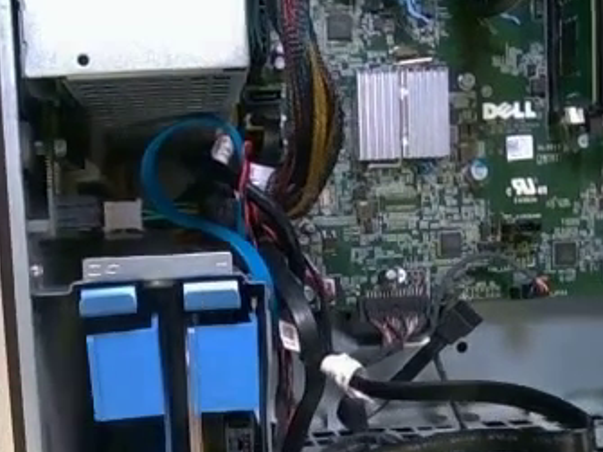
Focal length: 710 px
depth from camera for pixel <429, 101>
=> ~354 millimetres
Camera-to-pixel <180, 159> range?
=> ~280 millimetres
Report the depth value at pixel <458, 326>.
=> ~335 millimetres
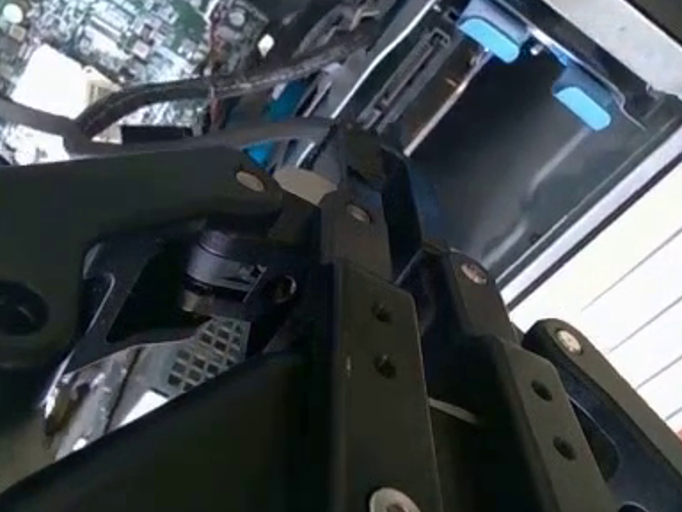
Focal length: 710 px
depth from camera for pixel <253, 182>
=> ~110 millimetres
Camera-to-pixel <361, 105> range?
=> ~197 millimetres
Report the depth value at pixel <192, 488>.
=> ~67 millimetres
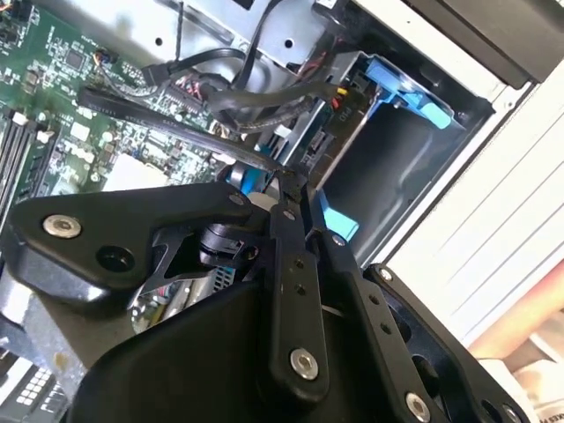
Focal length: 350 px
depth from camera for pixel <35, 156>
=> ~287 millimetres
Camera-to-pixel <256, 81> range?
=> ~299 millimetres
Report the depth value at pixel <101, 81>.
=> ~284 millimetres
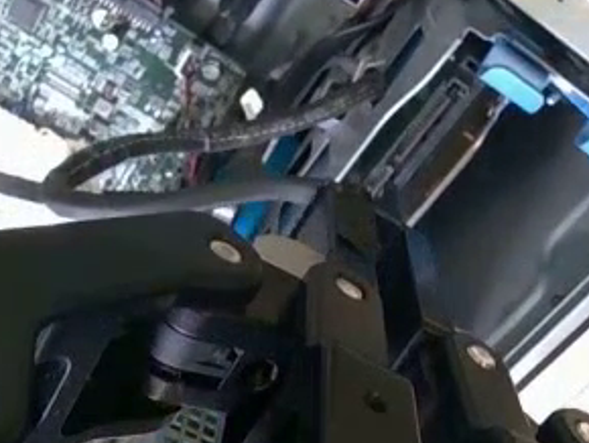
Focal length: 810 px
depth from camera for pixel <421, 356>
=> ~125 millimetres
Camera-to-pixel <451, 53> range?
=> ~195 millimetres
Report the depth value at pixel <183, 238>.
=> ~108 millimetres
